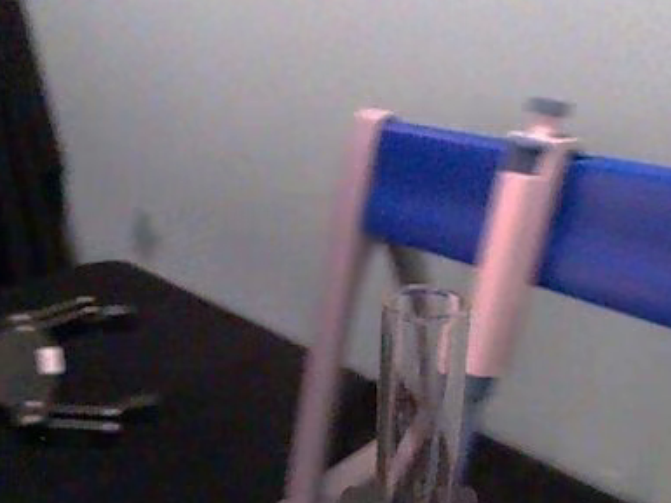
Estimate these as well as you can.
Q: How far is the spot at (x=433, y=476) to the tube at (x=420, y=422)? Answer in a sentence.
A: I get 12 mm.
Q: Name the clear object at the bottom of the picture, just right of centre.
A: A clear glass or plastic cylinder
Q: Tell me how far into the scene the tube at (x=420, y=422) sits, measured from the camera. Tell me briefly.
A: Roughly 124 mm from the viewpoint.
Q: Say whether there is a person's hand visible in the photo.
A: No
Q: Determine the distance from the spot at (x=190, y=39) to the spot at (x=110, y=382). Answer in a sentence.
A: That's roughly 346 mm.
Q: In terms of distance to the camera, which is greater: the spot at (x=588, y=288) or the spot at (x=110, y=382)? Answer in a sentence.
A: The spot at (x=110, y=382) lies farther out.
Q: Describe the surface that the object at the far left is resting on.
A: A black tabletop
